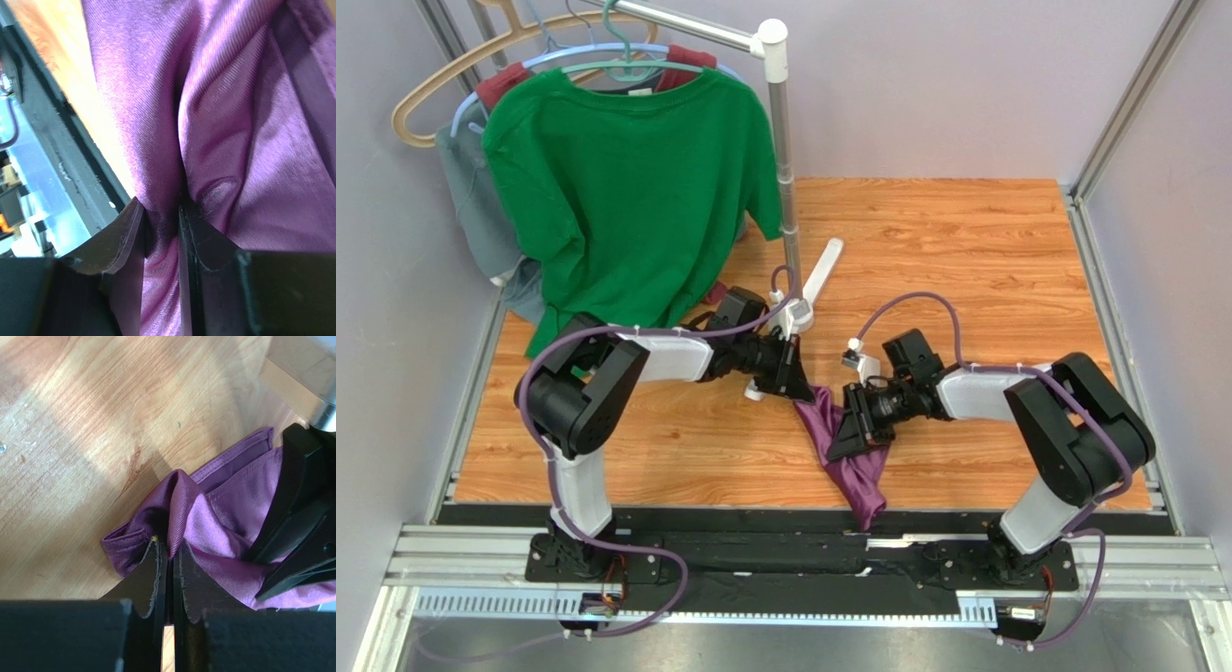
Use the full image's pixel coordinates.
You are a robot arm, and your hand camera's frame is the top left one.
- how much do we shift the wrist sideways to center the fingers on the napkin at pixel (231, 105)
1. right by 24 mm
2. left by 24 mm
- 1. right by 24 mm
